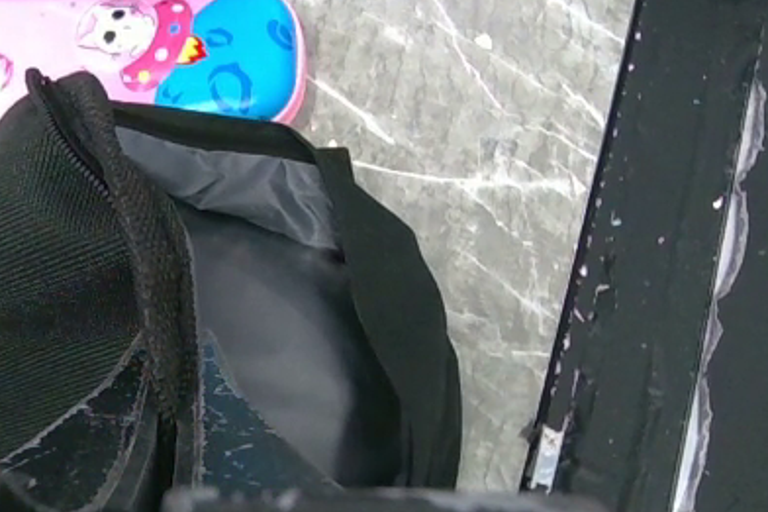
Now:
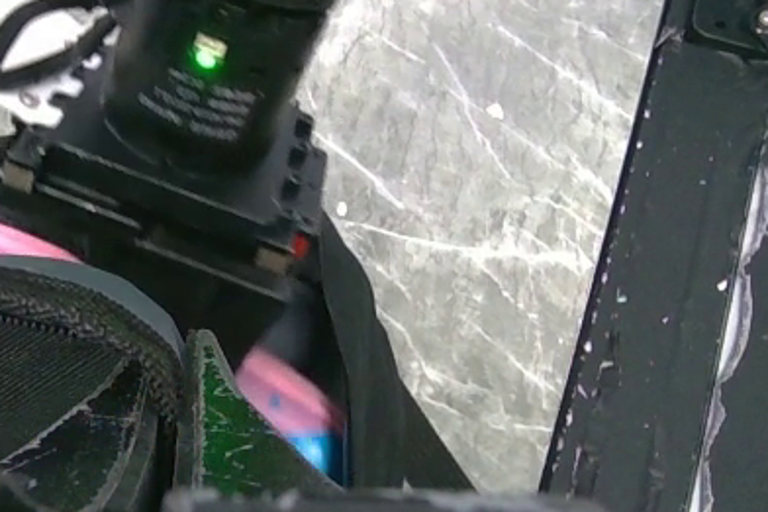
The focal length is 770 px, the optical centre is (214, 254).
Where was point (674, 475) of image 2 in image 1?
[673, 393]
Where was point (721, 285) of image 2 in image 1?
[717, 203]
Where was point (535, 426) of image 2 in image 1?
[533, 352]
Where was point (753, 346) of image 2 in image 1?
[749, 261]
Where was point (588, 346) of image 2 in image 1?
[584, 270]
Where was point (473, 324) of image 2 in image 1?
[467, 255]
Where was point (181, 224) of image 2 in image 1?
moved
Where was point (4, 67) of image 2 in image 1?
moved
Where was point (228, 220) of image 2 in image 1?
moved
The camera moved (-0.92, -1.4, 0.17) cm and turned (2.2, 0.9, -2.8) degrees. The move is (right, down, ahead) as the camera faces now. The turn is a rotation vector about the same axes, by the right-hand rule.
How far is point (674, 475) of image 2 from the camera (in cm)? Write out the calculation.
Match in image 1: (673, 393)
Lens distortion: small
Without the rotation = (673, 393) rotated by (-2.2, -0.9, 2.8) degrees = (652, 444)
Shift in y = 444 - 475 = -31 px
Pixels from centre = 444 - 254 = 190 px
Depth = (focal length × move down - pixels from centre × move ahead) / shift = (770 × (-1.4) - 190 × 0.17) / (-31) = (-1078 - 32.3) / (-31) = -1110.3 / (-31) = 35.8 cm
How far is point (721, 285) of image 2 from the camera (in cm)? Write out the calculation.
Match in image 1: (717, 203)
Lens distortion: small
Without the rotation = (717, 203) rotated by (-2.2, -0.9, 2.8) degrees = (700, 257)
Shift in y = 257 - 285 = -28 px
Pixels from centre = 257 - 254 = 3 px
Depth = (focal length × move down - pixels from centre × move ahead) / shift = (770 × (-1.4) - 3 × 0.17) / (-28) = (-1078 - 0.51) / (-28) = -1078.51 / (-28) = 38.5 cm
